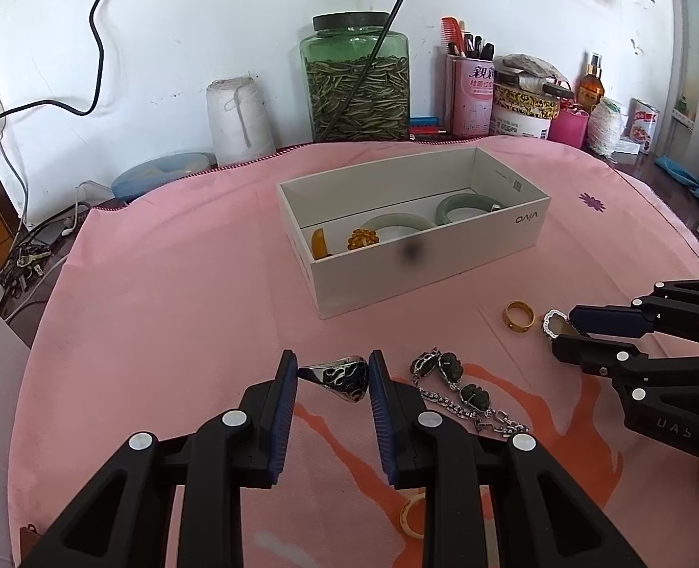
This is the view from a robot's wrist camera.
[request] How far into the scene is the surface at 535,145, counting from the camera? Use centimetres. A rough figure will do. Tell me briefly.
[reply] The camera is 34 cm from the surface at 535,145.
[request] I'd like the distance from the camera to the surface at 539,65. Use centimetres. A rough figure will do. Tell me briefly.
[reply] Around 29 cm.
[request] Tell me whether the surface at 277,147 is closer to the camera than the surface at 493,373.
[reply] no
[request] Of the surface at 172,249 and the surface at 578,119, which one is farther from the camera? Tell me briefly.
[reply] The surface at 578,119 is further away.
